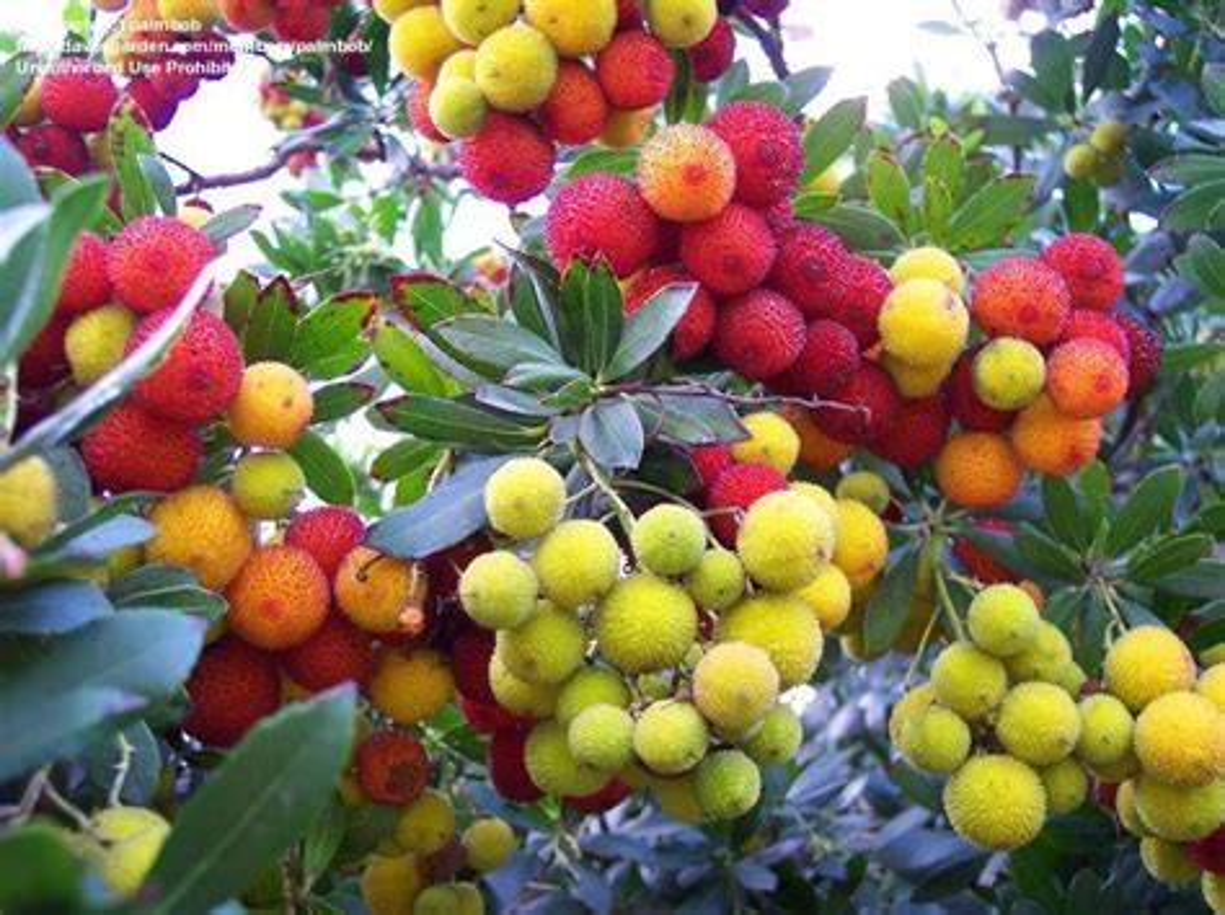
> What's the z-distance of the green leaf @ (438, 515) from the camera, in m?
Around 0.475 m.
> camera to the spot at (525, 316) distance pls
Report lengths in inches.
Around 20.2 in.
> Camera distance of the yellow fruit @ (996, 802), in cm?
Around 49.5 cm.
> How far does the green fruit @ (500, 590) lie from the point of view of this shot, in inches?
Around 17.4 in.
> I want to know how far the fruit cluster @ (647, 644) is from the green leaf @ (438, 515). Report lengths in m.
Around 0.058 m.
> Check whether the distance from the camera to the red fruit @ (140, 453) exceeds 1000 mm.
No.
